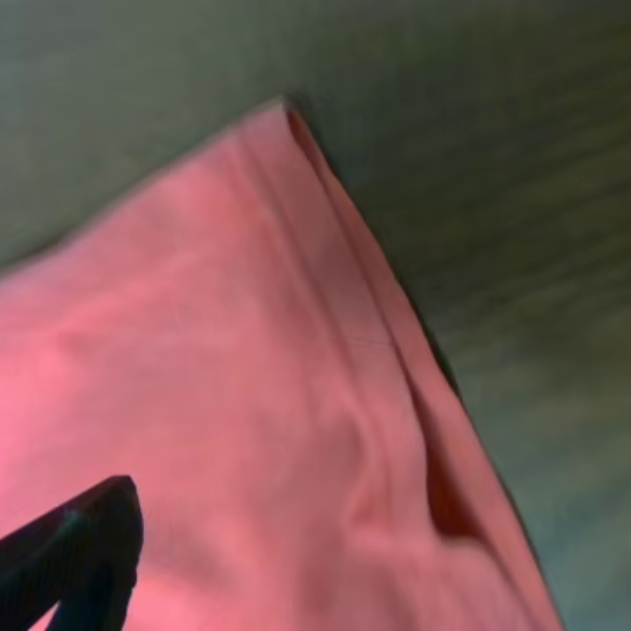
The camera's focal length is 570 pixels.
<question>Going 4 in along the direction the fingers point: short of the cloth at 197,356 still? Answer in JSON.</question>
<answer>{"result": false}</answer>
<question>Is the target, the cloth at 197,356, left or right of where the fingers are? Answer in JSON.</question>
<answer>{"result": "left"}</answer>
